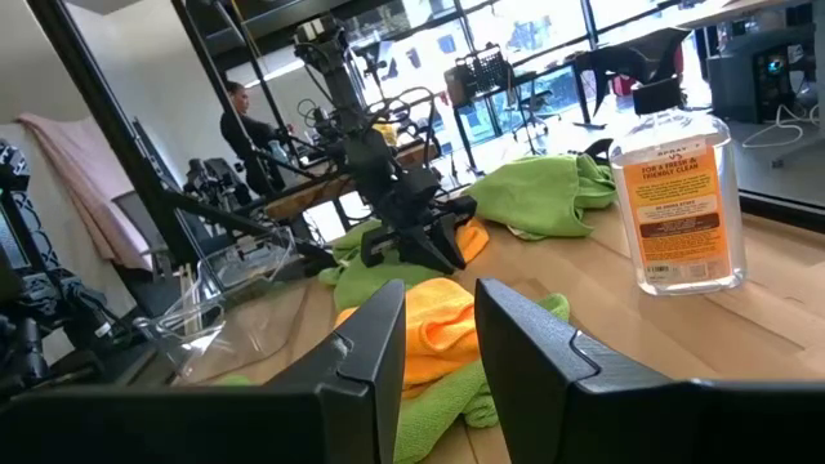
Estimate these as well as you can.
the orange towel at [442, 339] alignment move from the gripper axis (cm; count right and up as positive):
(1, -14)
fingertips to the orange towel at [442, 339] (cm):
23
